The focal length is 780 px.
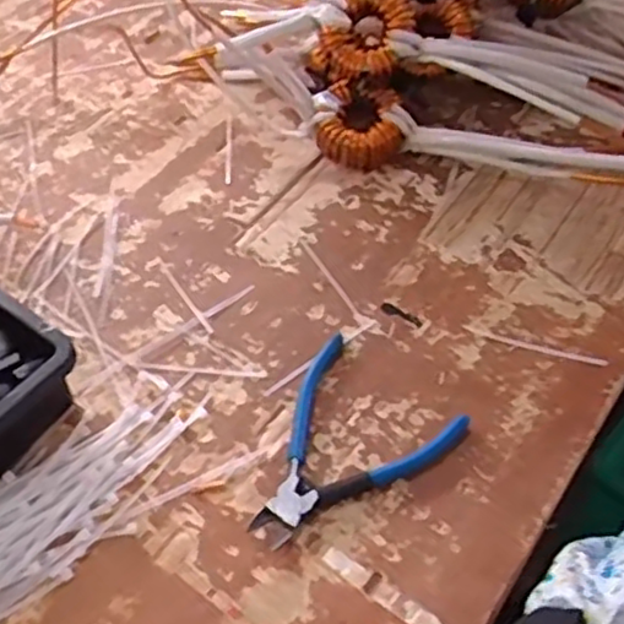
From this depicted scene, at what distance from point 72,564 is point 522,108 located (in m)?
0.50

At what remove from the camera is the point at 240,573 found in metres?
0.46

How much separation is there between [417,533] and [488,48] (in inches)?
15.62

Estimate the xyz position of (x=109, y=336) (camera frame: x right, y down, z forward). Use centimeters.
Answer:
(-15.1, 1.8, 57.8)

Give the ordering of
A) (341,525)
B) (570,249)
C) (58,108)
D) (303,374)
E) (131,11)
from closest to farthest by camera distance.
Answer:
(341,525)
(303,374)
(570,249)
(58,108)
(131,11)

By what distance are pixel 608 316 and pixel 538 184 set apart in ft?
0.45

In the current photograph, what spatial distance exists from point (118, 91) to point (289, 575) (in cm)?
51.4

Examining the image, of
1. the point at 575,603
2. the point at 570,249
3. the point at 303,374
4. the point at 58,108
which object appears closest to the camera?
the point at 575,603

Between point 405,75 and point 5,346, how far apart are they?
0.40 metres

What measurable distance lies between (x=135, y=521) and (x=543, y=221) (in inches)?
15.02

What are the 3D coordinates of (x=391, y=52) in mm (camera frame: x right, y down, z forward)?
(64, -210, 624)

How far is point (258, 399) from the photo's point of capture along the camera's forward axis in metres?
0.54

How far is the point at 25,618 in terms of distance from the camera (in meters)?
0.45

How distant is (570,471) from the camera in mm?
486

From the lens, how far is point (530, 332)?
21.78 inches

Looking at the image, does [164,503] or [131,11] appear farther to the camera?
[131,11]

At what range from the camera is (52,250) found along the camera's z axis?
635 millimetres

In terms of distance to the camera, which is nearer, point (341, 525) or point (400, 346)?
point (341, 525)

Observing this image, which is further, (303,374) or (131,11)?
(131,11)

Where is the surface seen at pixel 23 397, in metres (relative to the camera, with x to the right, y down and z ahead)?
(-0.180, 0.054, 0.483)

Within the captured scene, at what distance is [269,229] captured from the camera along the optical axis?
0.64 meters

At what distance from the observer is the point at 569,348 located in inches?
21.35

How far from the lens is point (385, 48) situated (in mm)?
624
